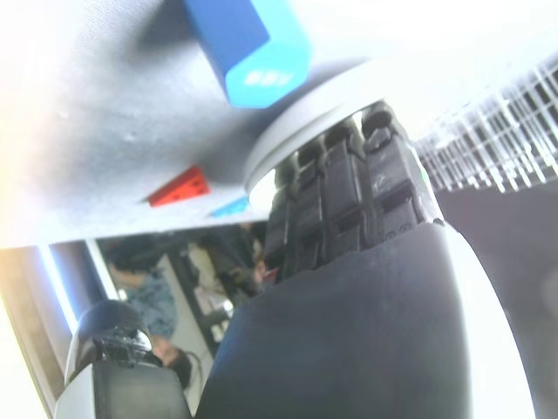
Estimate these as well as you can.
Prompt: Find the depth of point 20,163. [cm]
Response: Roughly 12.6 centimeters from the viewpoint.

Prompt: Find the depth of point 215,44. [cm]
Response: Roughly 8.6 centimeters from the viewpoint.

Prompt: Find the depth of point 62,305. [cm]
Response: Roughly 42.3 centimeters from the viewpoint.

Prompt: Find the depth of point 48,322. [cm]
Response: Roughly 39.8 centimeters from the viewpoint.

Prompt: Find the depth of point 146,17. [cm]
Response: Roughly 9.2 centimeters from the viewpoint.

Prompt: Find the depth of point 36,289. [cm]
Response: Roughly 40.3 centimeters from the viewpoint.

